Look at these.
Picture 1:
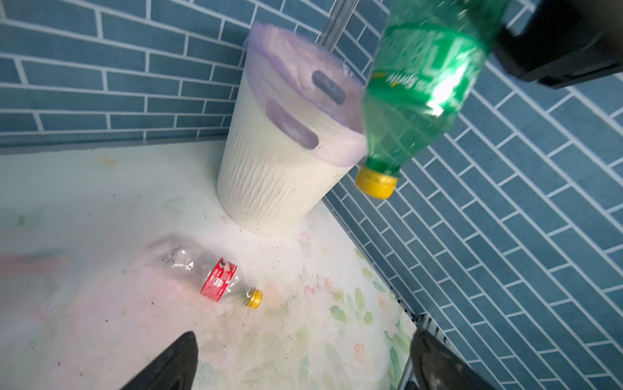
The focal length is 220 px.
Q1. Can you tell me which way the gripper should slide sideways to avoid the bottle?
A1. left

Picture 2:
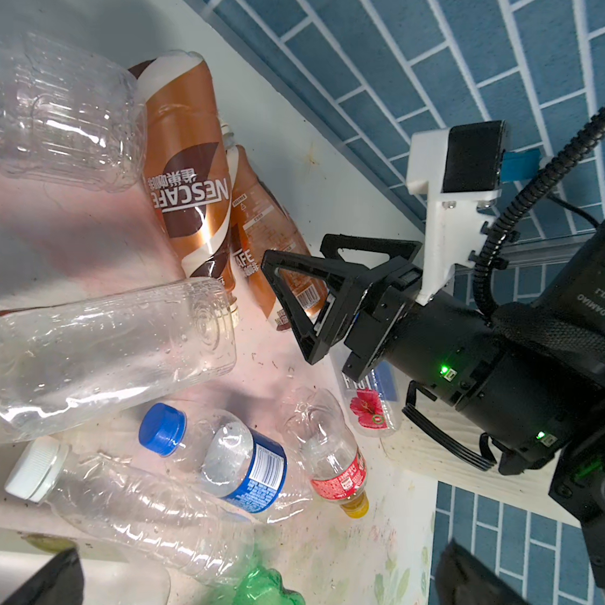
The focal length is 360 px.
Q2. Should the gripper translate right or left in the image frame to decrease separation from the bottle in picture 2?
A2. left

